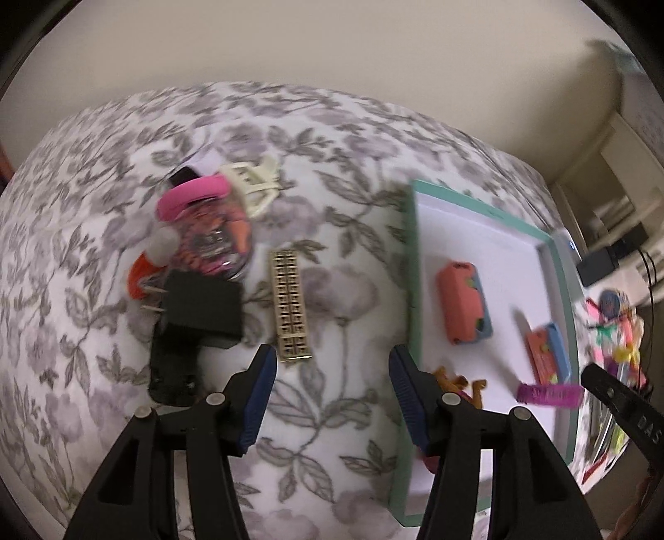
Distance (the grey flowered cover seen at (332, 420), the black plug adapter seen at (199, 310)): 0.11 meters
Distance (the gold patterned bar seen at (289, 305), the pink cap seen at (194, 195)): 0.11 meters
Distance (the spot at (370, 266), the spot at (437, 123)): 0.32 meters
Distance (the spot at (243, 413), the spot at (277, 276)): 0.12 meters
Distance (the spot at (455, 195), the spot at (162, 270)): 0.27 meters
